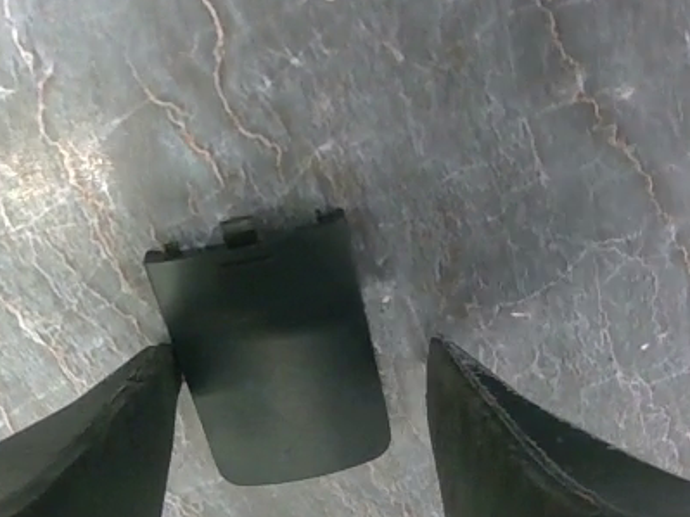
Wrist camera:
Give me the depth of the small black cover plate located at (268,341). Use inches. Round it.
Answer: 6 in, roughly.
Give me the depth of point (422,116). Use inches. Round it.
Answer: 5 in, roughly.
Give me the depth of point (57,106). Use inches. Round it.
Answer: 5 in, roughly.
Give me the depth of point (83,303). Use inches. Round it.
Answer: 6 in, roughly.
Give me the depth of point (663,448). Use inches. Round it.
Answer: 7 in, roughly.
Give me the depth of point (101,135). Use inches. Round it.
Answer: 5 in, roughly.
